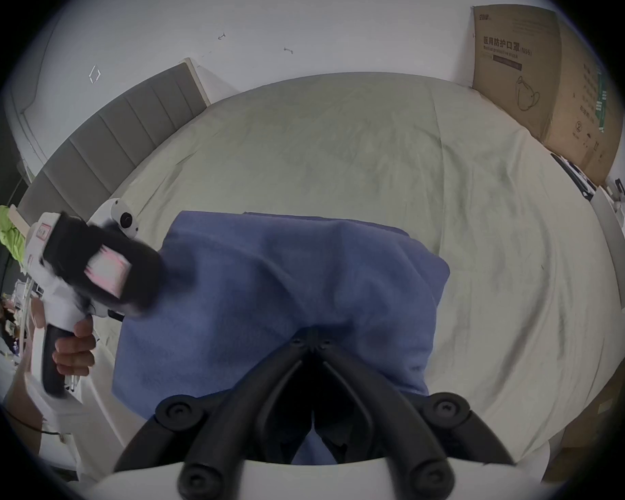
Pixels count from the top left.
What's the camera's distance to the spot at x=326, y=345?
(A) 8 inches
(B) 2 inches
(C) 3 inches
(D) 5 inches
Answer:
C
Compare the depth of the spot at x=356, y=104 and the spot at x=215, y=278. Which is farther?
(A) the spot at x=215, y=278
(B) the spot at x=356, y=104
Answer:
B
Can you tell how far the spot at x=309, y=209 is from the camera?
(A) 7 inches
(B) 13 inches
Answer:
A
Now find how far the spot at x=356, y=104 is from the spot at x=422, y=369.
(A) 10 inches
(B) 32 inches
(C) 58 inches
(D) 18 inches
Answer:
D
